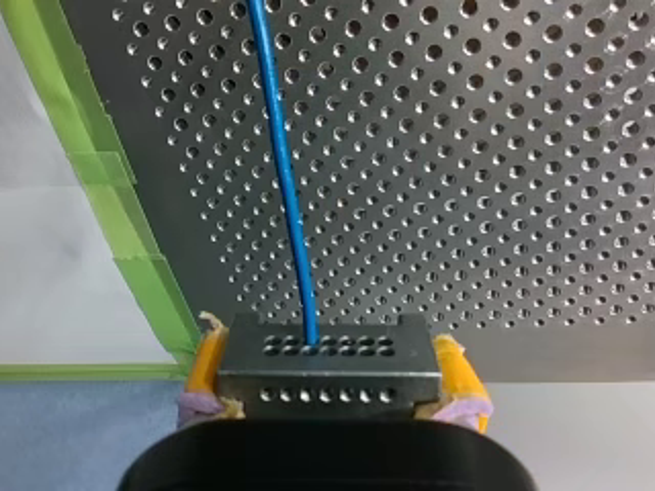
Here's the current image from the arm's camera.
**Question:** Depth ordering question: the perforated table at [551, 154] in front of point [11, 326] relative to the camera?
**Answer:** yes

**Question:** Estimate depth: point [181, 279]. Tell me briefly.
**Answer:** Roughly 47.9 cm from the viewpoint.

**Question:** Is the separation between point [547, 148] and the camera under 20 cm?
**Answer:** no

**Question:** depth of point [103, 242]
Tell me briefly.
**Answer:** 46.9 cm, roughly.

